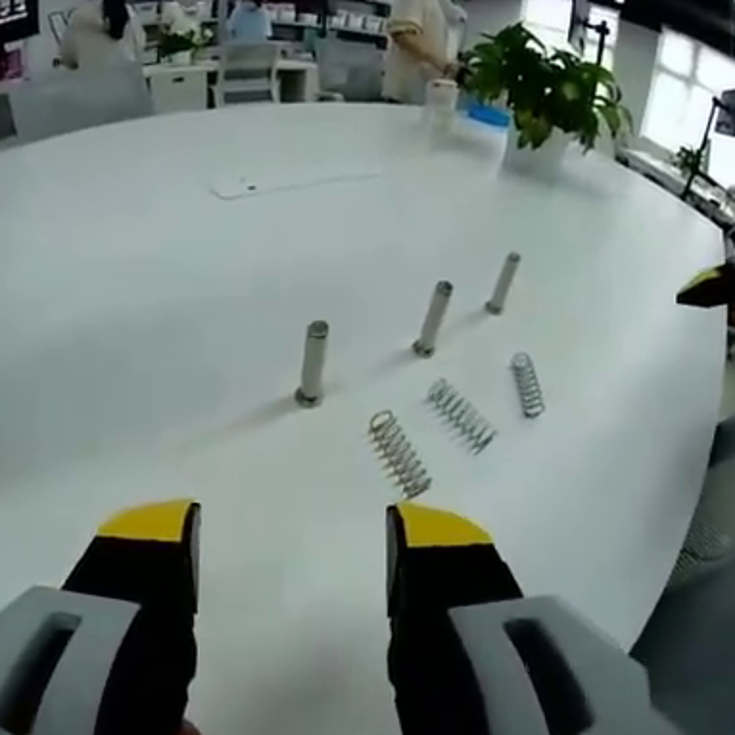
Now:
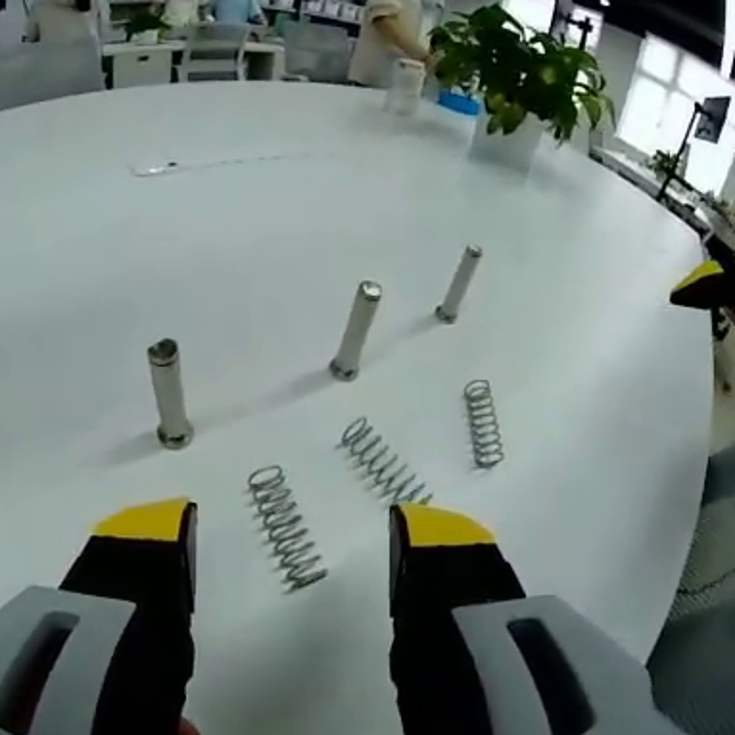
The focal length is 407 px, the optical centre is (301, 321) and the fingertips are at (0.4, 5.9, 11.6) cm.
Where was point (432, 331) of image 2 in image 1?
[484, 321]
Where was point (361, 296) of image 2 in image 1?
[438, 292]
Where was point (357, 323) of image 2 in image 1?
[435, 313]
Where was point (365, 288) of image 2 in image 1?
[441, 286]
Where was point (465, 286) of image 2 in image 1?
[508, 285]
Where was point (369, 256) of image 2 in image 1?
[430, 263]
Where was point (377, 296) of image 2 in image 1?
[448, 292]
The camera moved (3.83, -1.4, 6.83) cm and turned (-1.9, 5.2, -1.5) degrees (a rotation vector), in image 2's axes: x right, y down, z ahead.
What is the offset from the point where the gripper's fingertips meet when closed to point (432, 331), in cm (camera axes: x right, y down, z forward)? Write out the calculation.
Same point in image 1: (484, 321)
Lens distortion: small
Corrected for the turn = (484, 321) rotated by (1.9, -5.2, 1.5) degrees = (441, 312)
Shift in y = 312 − 331 = -19 px
Pixels from centre = 312 − 321 = -9 px
Depth = (focal length × move down − pixels from centre × move ahead) / shift = (407 × (-1.4) − (-9) × 6.83) / (-19) = (-569.8 − (-61.47)) / (-19) = -508.33 / (-19) = 26.8 cm
Right of the camera ≈ 8.9 cm
Down from the camera ≈ 0.6 cm
From the fingertips = (right, down, depth) − fingertips = (8.9, 0.6, 26.8) − (0.4, 5.9, 11.6) = (8.5, -5.3, 15.2) cm
If I closed now, would that point be between the fingertips? no
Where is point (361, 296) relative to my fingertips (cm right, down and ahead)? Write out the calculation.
Same point in image 1: (438, 292)
Lens distortion: too large to triangulate
Depth by eye ≈ 18.7 cm
Right of the camera = (x − centre x) × depth / focal length = (361 − 301) × 18.7 / 407 = 2.8 cm
Down from the camera = (y − centre y) × depth / focal length = (296 − 321) × 18.7 / 407 = -1.1 cm
From the fingertips = (right, down, depth) − fingertips = (2.8, -1.1, 18.7) − (0.4, 5.9, 11.6) = (2.4, -7.0, 7.1) cm
If I closed now, would that point be between the fingertips? no
